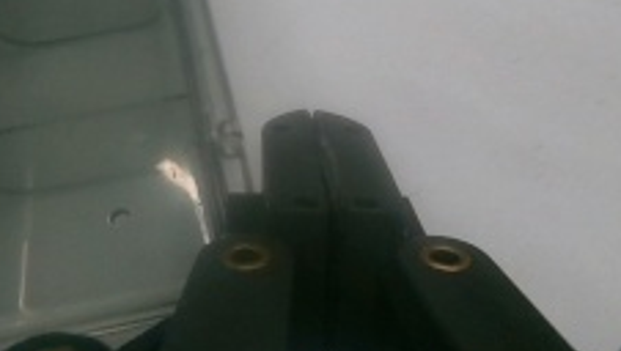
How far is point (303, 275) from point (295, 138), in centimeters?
approximately 2.9 centimeters
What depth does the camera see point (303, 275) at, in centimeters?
approximately 8.0 centimeters
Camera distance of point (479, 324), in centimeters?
approximately 6.3 centimeters
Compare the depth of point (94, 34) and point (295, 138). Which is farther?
point (94, 34)
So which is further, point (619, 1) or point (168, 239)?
point (619, 1)
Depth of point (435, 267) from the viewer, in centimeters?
approximately 7.2 centimeters
